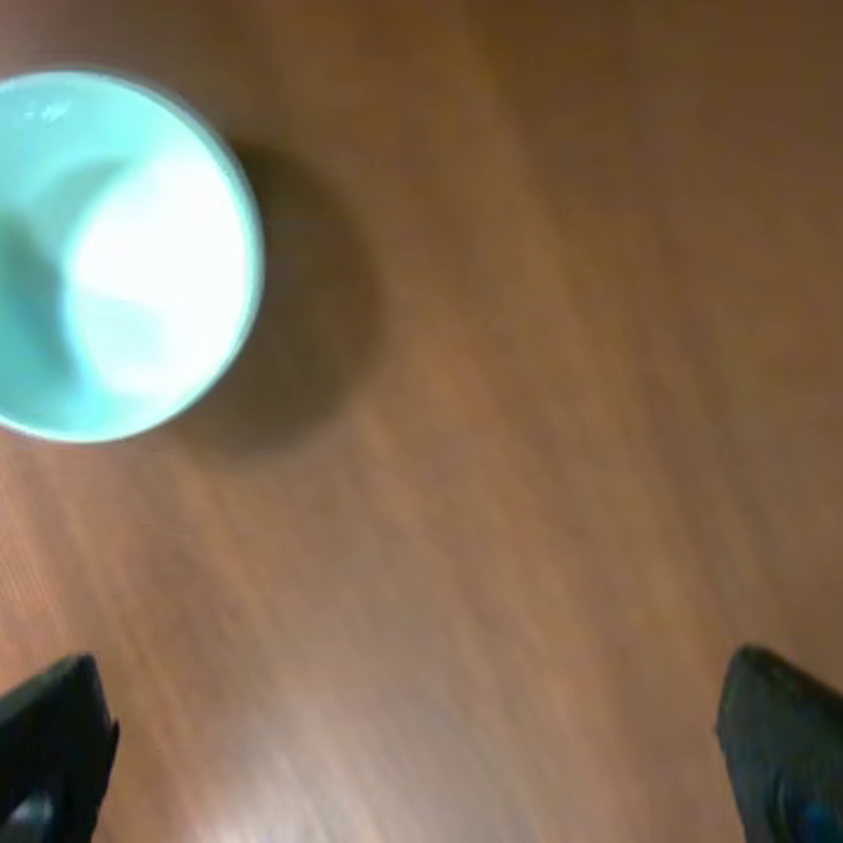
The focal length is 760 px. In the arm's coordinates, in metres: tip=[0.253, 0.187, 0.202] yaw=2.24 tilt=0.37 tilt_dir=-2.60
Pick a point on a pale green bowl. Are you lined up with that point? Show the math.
Pale green bowl: at (76, 232)
Going straight down, the gripper lands at: (395, 459)
Error right in the image: about -0.124 m
Error up in the image: about 0.088 m
Image right, in the arm's axes = (cos(yaw), sin(yaw)) = (cos(2.24), sin(2.24)) = (-0.620, 0.784)
Image up, in the arm's axes = (-sin(yaw), cos(yaw)) = (-0.784, -0.620)
Move = error right * image right + error up * image up = -0.124 * (-0.620, 0.784) + 0.088 * (-0.784, -0.620) = (0.008, -0.152) m
Goal = tip + move = (0.253, 0.187) + (0.008, -0.152) = (0.261, 0.035) m
Distance to move = sqrt(0.008^2 + (-0.152)^2) = 0.152 m
Lined up (within 0.02 m)? 0.152 >= 0.02, so no
